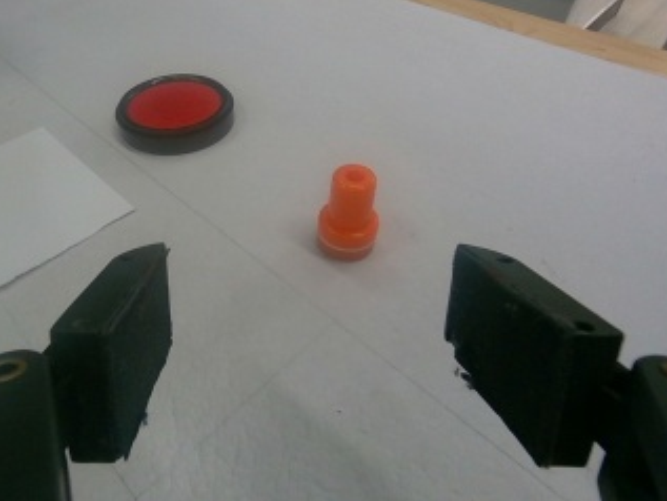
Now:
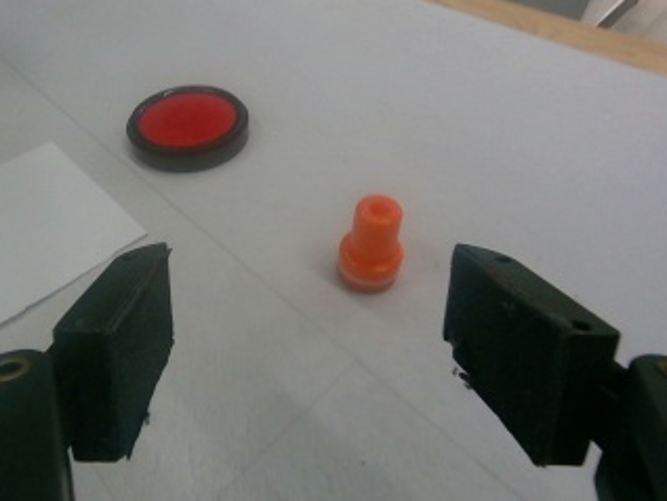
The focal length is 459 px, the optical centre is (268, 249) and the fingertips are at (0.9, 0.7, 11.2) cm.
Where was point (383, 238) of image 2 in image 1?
[359, 205]
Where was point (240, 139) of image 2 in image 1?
[226, 124]
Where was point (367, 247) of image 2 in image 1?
[344, 215]
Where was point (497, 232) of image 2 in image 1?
[477, 210]
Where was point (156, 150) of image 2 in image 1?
[144, 133]
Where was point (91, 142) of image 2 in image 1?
[80, 127]
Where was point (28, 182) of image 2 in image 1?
[18, 164]
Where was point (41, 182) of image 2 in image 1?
[31, 164]
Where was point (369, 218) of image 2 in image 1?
[346, 186]
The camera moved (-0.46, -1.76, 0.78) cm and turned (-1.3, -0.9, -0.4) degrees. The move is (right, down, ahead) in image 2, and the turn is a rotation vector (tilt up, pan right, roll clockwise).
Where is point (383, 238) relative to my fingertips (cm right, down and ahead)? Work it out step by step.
In image 1: (359, 205)
Lens distortion: small
Corrected for the turn = (359, 205) rotated by (1.3, 0.9, 0.4) degrees = (367, 195)
Disparity in y = 195 - 238 = -43 px
Pixels from centre = 195 - 249 = -54 px
Depth = (focal length · move down - pixels from centre · move ahead) / disparity = (459 · (-1.76) - (-54) · 0.78) / (-43) = (-807.84 - (-42.12)) / (-43) = -765.72 / (-43) = 17.8 cm
Right of the camera = (x - centre x) · depth / focal length = (383 - 268) · 17.8 / 459 = 4.5 cm
Down from the camera = (y - centre y) · depth / focal length = (238 - 249) · 17.8 / 459 = -0.4 cm
From the fingertips = (right, down, depth) - fingertips = (4.5, -0.4, 17.8) - (0.9, 0.7, 11.2) = (3.6, -1.1, 6.6) cm
Between the fingers? no
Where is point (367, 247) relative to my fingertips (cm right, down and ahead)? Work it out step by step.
In image 1: (344, 215)
Lens distortion: small
Corrected for the turn = (344, 215) rotated by (1.3, 0.9, 0.4) degrees = (352, 205)
Disparity in y = 205 - 247 = -42 px
Pixels from centre = 205 - 249 = -44 px
Depth = (focal length · move down - pixels from centre · move ahead) / disparity = (459 · (-1.76) - (-44) · 0.78) / (-42) = (-807.84 - (-34.32)) / (-42) = -773.52 / (-42) = 18.4 cm
Right of the camera = (x - centre x) · depth / focal length = (367 - 268) · 18.4 / 459 = 4.0 cm
Down from the camera = (y - centre y) · depth / focal length = (247 - 249) · 18.4 / 459 = -0.1 cm
From the fingertips = (right, down, depth) - fingertips = (4.0, -0.1, 18.4) - (0.9, 0.7, 11.2) = (3.1, -0.8, 7.2) cm
Between the fingers? no
